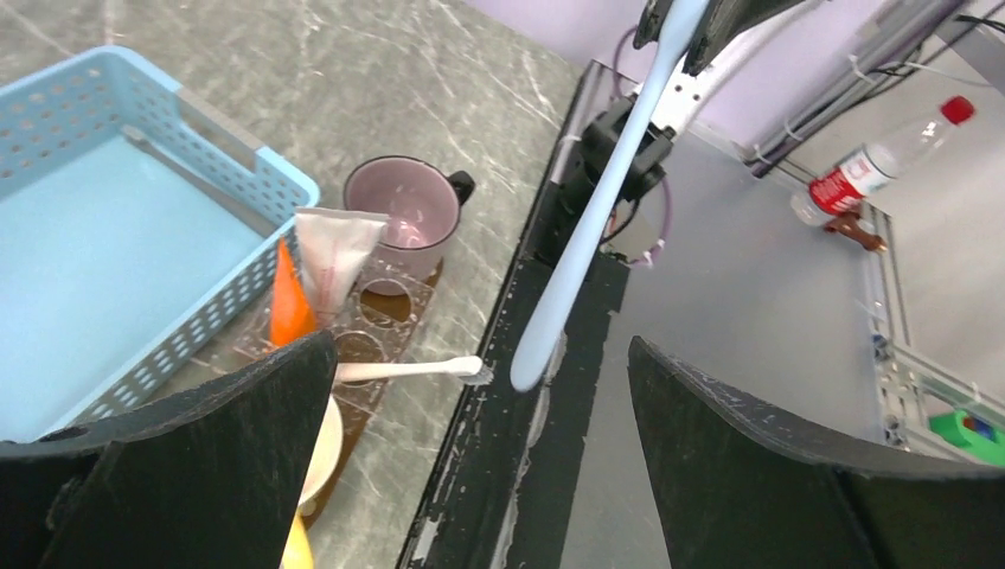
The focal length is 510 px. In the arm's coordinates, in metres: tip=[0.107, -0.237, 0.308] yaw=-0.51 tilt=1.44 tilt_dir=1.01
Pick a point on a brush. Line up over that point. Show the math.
Brush: pixel (466, 366)
Spot straight below the gripper: (359, 500)
Error right in the picture ~ 0.026 m
Error up in the picture ~ 0.039 m
Picture right, in the arm's axes = (cos(yaw), sin(yaw)) = (cos(-0.51), sin(-0.51)) = (0.873, -0.488)
Picture up, in the arm's axes = (-sin(yaw), cos(yaw)) = (0.488, 0.873)
Move = error right * picture right + error up * picture up = 0.026 * (0.873, -0.488) + 0.039 * (0.488, 0.873) = (0.042, 0.021) m
New position = tip + move = (0.107, -0.237) + (0.042, 0.021) = (0.149, -0.216) m
Length of the move = sqrt(0.042**2 + 0.021**2) = 0.047 m
Lined up before moving (within 0.02 m)? 0.047 >= 0.02, so no
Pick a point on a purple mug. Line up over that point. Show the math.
Purple mug: pixel (396, 186)
Spot straight below the gripper: (359, 500)
Error right in the picture ~ -0.015 m (as if seen from straight overhead; perspective puts the point's pixel right of the landing spot)
Error up in the picture ~ 0.229 m
Picture right, in the arm's axes = (cos(yaw), sin(yaw)) = (cos(-0.51), sin(-0.51)) = (0.873, -0.488)
Picture up, in the arm's axes = (-sin(yaw), cos(yaw)) = (0.488, 0.873)
Move = error right * picture right + error up * picture up = -0.015 * (0.873, -0.488) + 0.229 * (0.488, 0.873) = (0.099, 0.207) m
New position = tip + move = (0.107, -0.237) + (0.099, 0.207) = (0.206, -0.030) m
Length of the move = sqrt(0.099**2 + 0.207**2) = 0.229 m
Lined up before moving (within 0.02 m)? 0.229 >= 0.02, so no
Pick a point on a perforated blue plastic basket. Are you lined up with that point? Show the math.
Perforated blue plastic basket: pixel (138, 245)
Spot straight below the gripper: (359, 500)
Error right in the picture ~ -0.206 m
Error up in the picture ~ 0.179 m
Picture right, in the arm's axes = (cos(yaw), sin(yaw)) = (cos(-0.51), sin(-0.51)) = (0.873, -0.488)
Picture up, in the arm's axes = (-sin(yaw), cos(yaw)) = (0.488, 0.873)
Move = error right * picture right + error up * picture up = -0.206 * (0.873, -0.488) + 0.179 * (0.488, 0.873) = (-0.092, 0.257) m
New position = tip + move = (0.107, -0.237) + (-0.092, 0.257) = (0.015, 0.020) m
Length of the move = sqrt((-0.092)**2 + 0.257**2) = 0.273 m
Lined up (within 0.02 m)? 0.273 >= 0.02, so no
